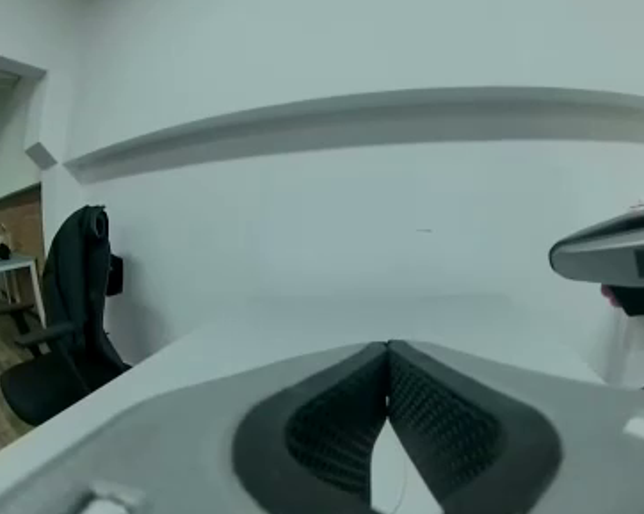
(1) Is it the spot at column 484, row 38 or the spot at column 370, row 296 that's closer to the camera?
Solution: the spot at column 484, row 38
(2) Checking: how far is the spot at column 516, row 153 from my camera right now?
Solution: 784 millimeters
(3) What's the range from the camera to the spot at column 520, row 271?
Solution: 862 millimeters
